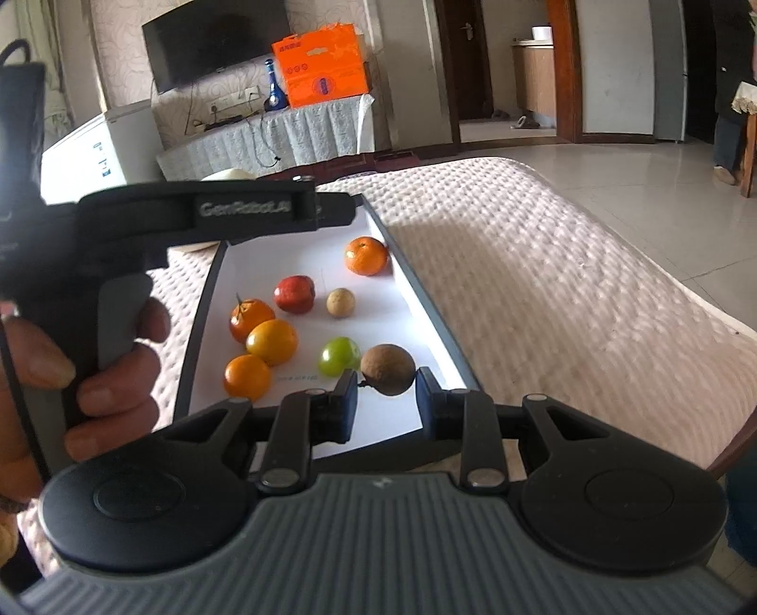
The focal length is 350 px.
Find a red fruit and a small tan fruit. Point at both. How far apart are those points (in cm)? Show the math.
Red fruit: at (295, 291), depth ≈ 28.1 cm
Small tan fruit: at (340, 302), depth ≈ 27.5 cm
Gap in the image plane ≈ 3.9 cm
Depth gap = 28.1 - 27.5 = 0.6 cm
Distance = sqrt(gap in the image plane^2 + depth gap^2) = sqrt(3.9^2 + 0.6^2) = 3.9 cm
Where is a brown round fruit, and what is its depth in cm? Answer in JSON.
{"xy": [387, 366], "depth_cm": 13.4}
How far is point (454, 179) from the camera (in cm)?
50.9
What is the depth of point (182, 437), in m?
0.066
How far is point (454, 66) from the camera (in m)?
2.837
